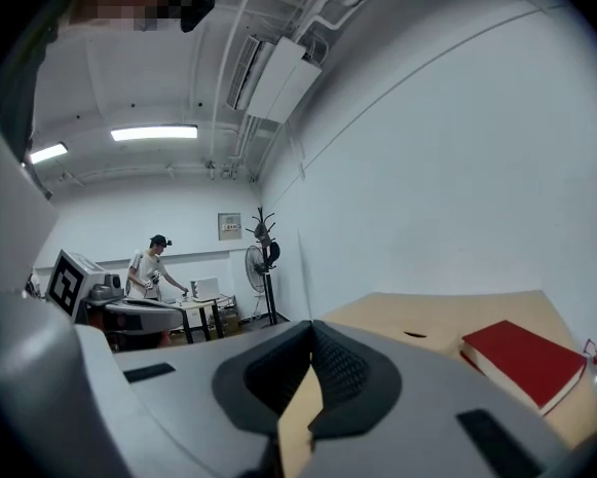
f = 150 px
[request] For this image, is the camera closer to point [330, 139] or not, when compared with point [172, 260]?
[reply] Yes
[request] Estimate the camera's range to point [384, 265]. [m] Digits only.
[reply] 0.94
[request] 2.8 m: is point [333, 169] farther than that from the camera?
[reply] No
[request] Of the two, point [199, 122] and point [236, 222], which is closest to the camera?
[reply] point [199, 122]
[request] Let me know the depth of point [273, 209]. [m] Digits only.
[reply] 2.64
